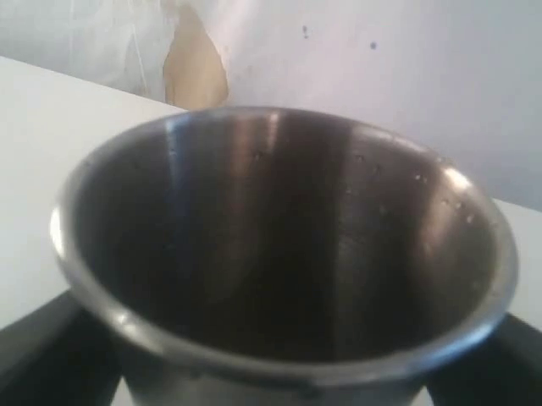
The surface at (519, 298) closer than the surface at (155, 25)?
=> yes
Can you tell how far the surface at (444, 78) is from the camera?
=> 0.326 m
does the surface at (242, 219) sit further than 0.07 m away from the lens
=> yes
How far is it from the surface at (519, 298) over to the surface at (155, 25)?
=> 0.454 m
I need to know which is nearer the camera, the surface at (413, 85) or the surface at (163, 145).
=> the surface at (163, 145)
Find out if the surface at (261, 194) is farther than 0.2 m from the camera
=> no
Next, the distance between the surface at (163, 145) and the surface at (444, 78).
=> 0.286 m
